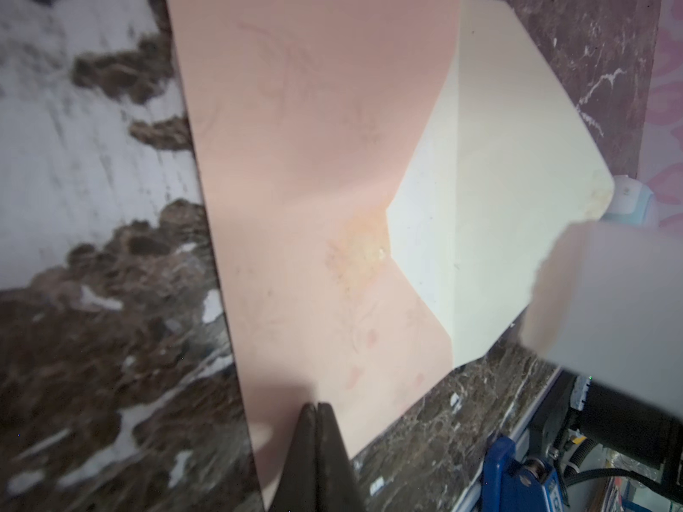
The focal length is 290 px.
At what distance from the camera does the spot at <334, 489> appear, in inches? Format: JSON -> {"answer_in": 2.4}
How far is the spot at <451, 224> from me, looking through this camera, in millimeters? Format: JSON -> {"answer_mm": 134}
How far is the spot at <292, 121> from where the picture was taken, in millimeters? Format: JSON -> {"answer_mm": 77}
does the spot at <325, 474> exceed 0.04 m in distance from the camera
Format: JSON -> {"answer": true}
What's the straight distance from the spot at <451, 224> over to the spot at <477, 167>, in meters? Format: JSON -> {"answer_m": 0.030}
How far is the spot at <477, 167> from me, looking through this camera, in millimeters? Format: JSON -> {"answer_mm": 141}
